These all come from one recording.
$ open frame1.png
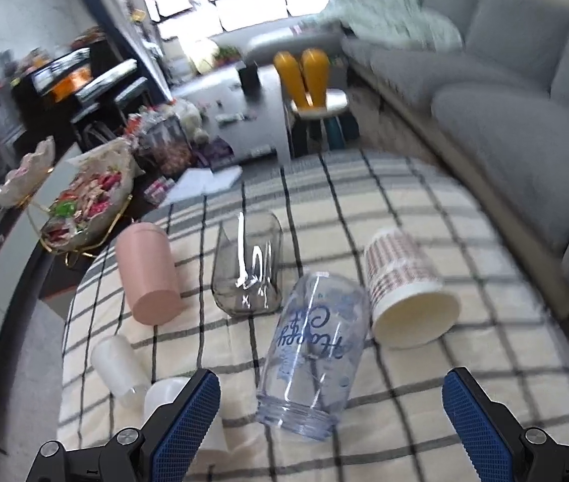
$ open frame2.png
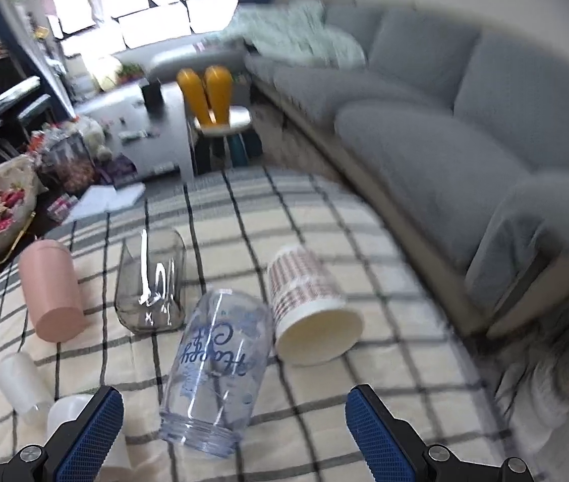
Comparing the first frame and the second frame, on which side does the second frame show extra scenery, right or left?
Right

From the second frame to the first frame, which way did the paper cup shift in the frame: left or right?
Right

